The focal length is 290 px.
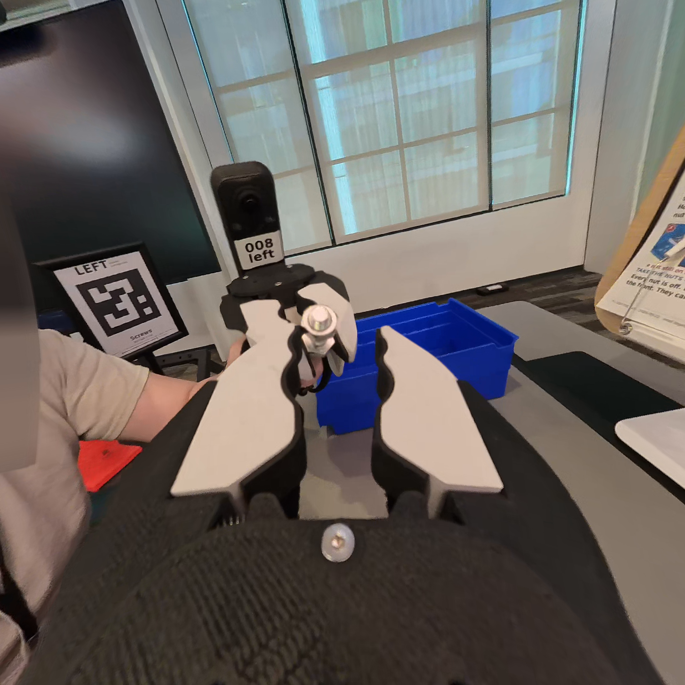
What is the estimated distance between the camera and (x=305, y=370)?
0.152m

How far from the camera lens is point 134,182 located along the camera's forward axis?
3.979ft

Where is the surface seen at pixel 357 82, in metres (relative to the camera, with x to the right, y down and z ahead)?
(0.124, -2.121, 2.345)

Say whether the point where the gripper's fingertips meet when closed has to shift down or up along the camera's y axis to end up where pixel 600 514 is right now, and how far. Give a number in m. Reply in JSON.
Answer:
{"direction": "down", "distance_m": 0.167}

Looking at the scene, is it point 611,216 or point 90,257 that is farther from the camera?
point 611,216

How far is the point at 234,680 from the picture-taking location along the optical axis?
0.037 meters

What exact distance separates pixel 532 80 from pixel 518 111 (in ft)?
0.724

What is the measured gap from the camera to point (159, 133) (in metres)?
1.152

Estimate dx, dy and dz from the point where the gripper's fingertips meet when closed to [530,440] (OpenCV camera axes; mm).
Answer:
(235, 128, 212)

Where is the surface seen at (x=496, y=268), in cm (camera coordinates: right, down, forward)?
(154.7, -74.2, 288.2)

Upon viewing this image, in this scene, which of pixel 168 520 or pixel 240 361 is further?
pixel 240 361

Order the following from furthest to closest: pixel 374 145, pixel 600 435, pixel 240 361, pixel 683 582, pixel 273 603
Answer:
pixel 374 145 > pixel 600 435 > pixel 683 582 > pixel 240 361 > pixel 273 603

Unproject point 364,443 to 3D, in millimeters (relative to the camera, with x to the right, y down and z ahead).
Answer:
(32, 145, 414)

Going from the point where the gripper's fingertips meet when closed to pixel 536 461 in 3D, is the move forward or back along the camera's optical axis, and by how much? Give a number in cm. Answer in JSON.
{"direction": "back", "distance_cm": 7.7}

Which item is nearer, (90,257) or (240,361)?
(240,361)

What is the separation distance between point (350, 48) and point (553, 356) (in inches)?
115.48

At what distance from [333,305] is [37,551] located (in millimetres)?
434

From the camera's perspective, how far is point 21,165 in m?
1.163

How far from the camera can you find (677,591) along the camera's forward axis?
0.698 ft

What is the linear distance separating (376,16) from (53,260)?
288.8 centimetres

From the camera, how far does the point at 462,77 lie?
2.362 m

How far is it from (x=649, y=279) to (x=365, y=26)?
3.054 m

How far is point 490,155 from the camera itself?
258.5cm

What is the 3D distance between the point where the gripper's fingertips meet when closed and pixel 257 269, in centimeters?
15.2

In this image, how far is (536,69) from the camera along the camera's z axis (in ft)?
7.735

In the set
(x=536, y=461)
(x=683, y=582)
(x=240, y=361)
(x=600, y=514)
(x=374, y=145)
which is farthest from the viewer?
(x=374, y=145)

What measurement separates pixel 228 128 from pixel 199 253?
1.784 metres
